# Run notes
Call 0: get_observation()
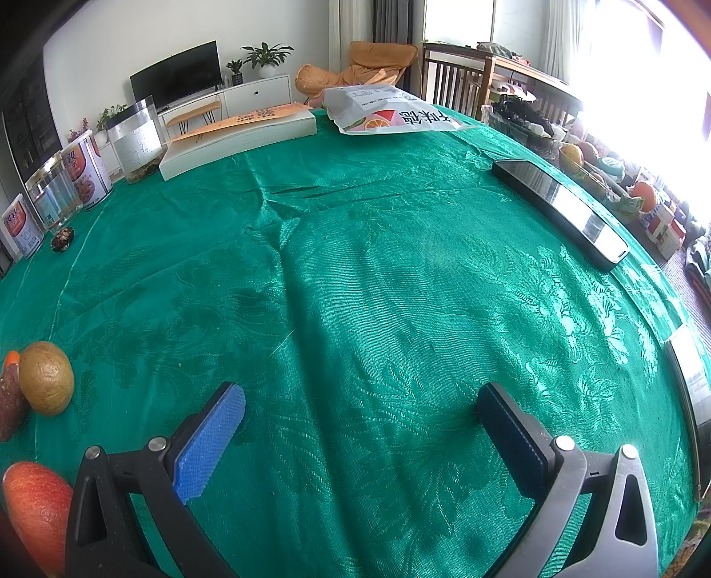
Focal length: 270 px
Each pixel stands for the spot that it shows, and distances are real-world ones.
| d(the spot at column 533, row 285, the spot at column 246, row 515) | 20 cm |
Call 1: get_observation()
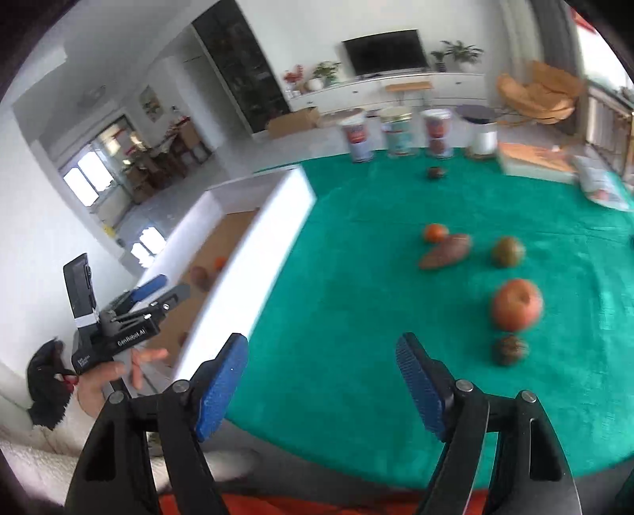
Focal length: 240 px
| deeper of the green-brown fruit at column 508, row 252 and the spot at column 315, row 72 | The spot at column 315, row 72 |
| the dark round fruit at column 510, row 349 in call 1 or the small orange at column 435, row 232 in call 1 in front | The dark round fruit |
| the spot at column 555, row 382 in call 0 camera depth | 11 cm |
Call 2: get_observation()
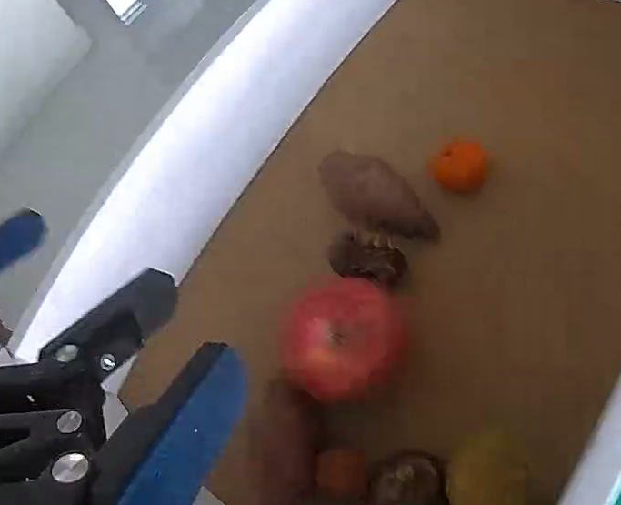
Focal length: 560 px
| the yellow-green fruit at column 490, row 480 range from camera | 22 cm |
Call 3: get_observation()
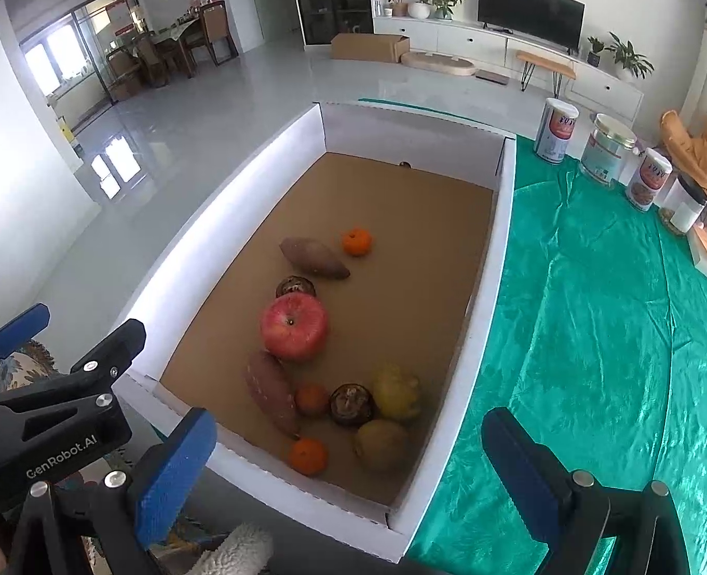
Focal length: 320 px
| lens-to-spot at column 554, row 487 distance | 6 cm |
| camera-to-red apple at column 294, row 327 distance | 29 cm |
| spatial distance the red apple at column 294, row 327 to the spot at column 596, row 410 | 34 cm |
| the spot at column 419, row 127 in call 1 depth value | 175 cm |
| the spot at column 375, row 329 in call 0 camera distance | 13 cm |
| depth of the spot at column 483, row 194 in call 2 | 32 cm |
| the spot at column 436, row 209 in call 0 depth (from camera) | 19 cm |
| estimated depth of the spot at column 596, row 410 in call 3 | 26 cm |
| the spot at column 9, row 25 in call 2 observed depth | 164 cm |
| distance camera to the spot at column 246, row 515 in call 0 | 8 cm |
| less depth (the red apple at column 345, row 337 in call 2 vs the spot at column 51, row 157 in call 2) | The red apple at column 345, row 337 in call 2 |
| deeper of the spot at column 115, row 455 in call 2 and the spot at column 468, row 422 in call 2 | The spot at column 468, row 422 in call 2 |
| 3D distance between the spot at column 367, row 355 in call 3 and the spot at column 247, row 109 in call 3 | 224 cm |
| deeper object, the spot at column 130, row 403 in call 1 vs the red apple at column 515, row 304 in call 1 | The red apple at column 515, row 304 in call 1 |
